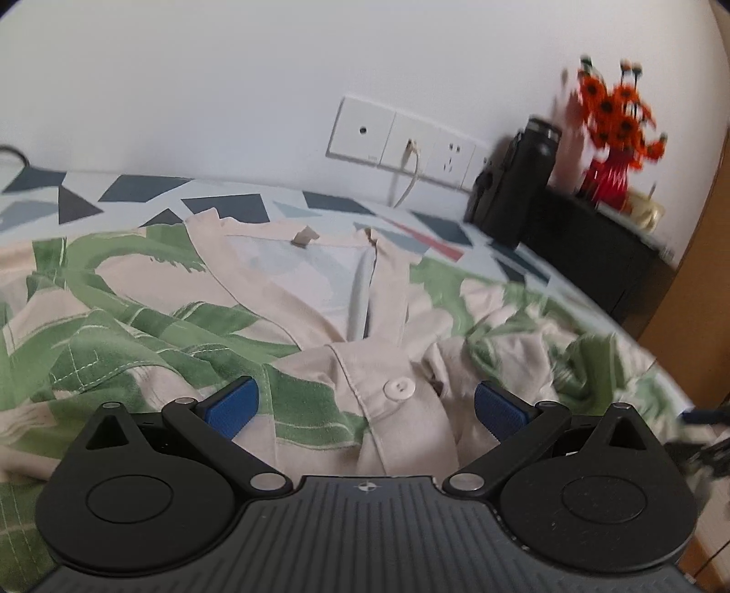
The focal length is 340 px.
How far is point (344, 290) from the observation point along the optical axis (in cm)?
26.9

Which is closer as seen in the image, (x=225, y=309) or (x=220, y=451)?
(x=220, y=451)

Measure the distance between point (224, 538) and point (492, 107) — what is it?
2.153ft

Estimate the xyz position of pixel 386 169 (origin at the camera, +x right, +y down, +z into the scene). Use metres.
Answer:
(0.032, -0.214, 0.515)

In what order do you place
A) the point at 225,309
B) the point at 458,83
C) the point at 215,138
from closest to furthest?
the point at 225,309 → the point at 215,138 → the point at 458,83

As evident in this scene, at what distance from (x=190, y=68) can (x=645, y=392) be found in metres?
0.693

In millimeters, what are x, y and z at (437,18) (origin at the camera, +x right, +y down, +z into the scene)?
(112, -445, 382)

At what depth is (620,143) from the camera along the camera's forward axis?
0.488 metres

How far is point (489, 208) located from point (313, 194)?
32.4 cm

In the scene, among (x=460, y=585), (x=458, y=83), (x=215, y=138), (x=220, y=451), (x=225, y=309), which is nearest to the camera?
(x=460, y=585)

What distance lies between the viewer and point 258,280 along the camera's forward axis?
0.240m

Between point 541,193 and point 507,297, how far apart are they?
31.6 centimetres

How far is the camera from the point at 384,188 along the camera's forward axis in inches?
21.00

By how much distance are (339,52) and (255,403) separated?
46.4cm

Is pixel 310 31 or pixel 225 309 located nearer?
pixel 225 309

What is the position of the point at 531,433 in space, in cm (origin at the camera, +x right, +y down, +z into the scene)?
(4.4, 3.4, 7.7)

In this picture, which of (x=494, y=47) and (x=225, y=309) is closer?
(x=225, y=309)

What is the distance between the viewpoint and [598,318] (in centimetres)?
43.9

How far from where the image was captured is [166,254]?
228 mm

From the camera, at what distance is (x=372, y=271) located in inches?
12.15

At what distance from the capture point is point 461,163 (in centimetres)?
54.9

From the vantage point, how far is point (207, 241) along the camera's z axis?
25.8 centimetres

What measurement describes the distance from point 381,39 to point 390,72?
5.6cm
